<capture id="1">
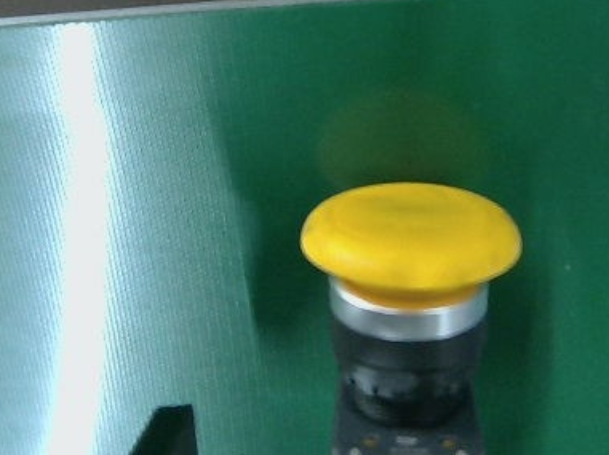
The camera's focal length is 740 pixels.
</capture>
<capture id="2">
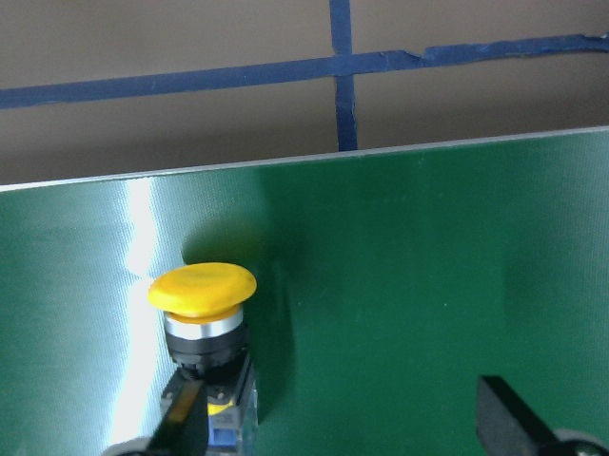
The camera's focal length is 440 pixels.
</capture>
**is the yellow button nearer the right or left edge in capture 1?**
right

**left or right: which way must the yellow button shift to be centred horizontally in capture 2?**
right

